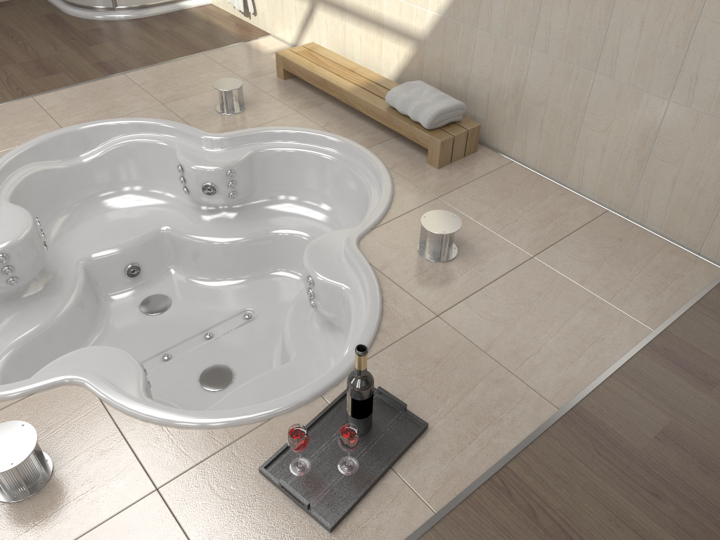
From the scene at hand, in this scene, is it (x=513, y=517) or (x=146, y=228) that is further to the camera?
(x=146, y=228)

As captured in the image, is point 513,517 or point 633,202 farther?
point 633,202

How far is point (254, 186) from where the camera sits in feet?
10.1

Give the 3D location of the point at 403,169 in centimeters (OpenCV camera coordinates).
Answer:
(20, -45, 278)

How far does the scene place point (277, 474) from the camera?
160cm

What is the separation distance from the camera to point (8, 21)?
4125mm

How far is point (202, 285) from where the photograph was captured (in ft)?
10.2

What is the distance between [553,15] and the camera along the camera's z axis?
2417 millimetres

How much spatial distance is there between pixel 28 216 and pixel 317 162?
1273mm

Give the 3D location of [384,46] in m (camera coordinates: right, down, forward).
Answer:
(0.13, -1.16, 3.24)

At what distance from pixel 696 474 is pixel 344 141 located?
77.5 inches

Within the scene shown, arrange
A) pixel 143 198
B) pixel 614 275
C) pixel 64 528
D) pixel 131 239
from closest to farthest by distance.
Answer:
pixel 64 528 < pixel 614 275 < pixel 131 239 < pixel 143 198

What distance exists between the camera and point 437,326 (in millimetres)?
2029

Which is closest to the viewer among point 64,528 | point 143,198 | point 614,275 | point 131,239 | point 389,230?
point 64,528

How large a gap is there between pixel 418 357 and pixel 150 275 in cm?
172

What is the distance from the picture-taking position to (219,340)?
2833 millimetres

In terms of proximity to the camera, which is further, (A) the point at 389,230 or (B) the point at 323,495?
(A) the point at 389,230

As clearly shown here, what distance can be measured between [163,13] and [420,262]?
310cm

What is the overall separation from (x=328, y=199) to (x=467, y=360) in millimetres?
1429

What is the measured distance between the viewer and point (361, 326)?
2091 millimetres

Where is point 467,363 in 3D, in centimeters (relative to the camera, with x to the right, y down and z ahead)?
(33, 29, 191)

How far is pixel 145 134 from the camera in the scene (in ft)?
10.1

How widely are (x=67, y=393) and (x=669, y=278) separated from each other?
2023 millimetres
